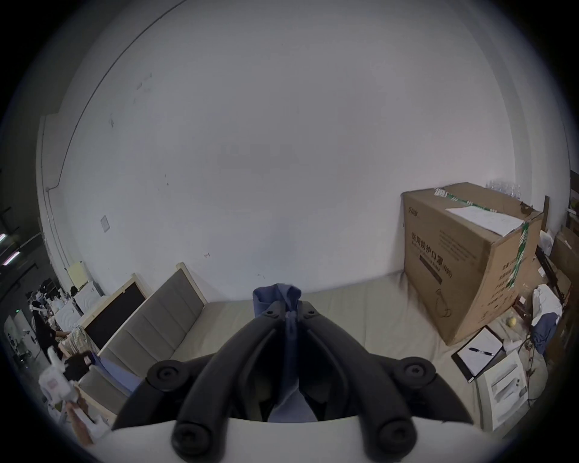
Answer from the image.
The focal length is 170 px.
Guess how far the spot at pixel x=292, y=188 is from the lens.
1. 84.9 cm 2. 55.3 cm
1. 84.9 cm
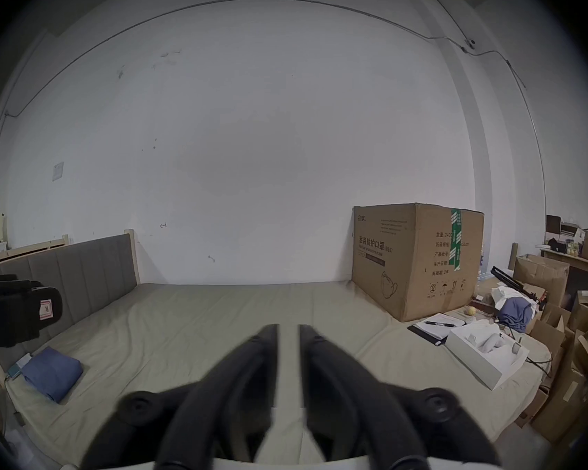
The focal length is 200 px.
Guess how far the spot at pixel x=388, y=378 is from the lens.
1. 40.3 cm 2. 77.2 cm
1. 40.3 cm
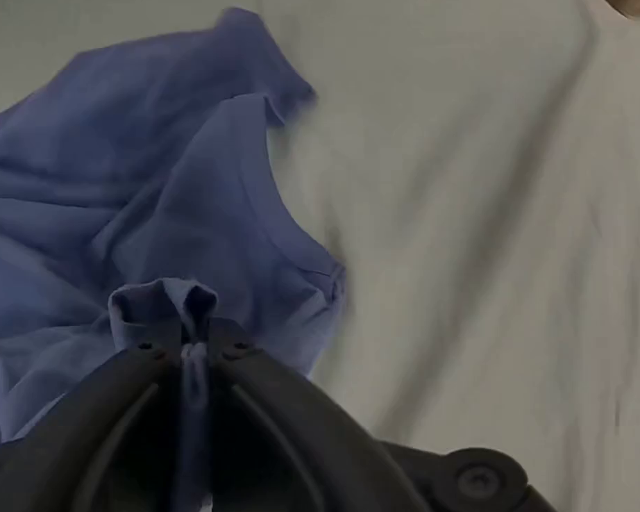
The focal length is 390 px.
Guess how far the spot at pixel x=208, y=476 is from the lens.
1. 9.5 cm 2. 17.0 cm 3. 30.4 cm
1. 9.5 cm
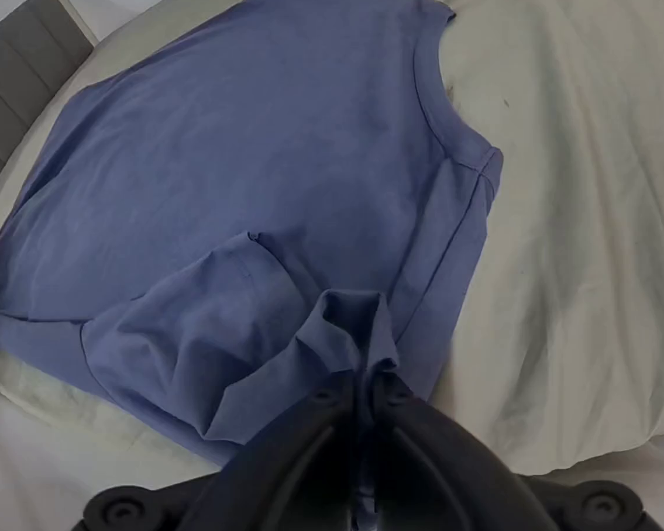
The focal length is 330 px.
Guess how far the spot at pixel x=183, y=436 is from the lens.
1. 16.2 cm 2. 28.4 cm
1. 16.2 cm
